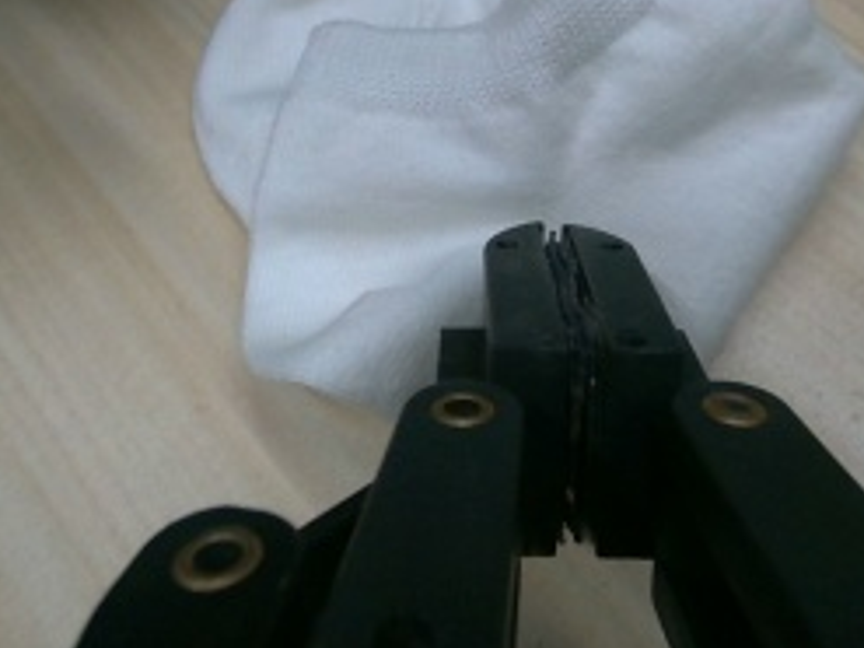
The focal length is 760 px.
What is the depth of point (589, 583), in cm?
10.2
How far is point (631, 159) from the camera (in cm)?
9.7
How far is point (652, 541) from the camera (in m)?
0.074
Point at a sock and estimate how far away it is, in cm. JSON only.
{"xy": [638, 106], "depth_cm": 10.7}
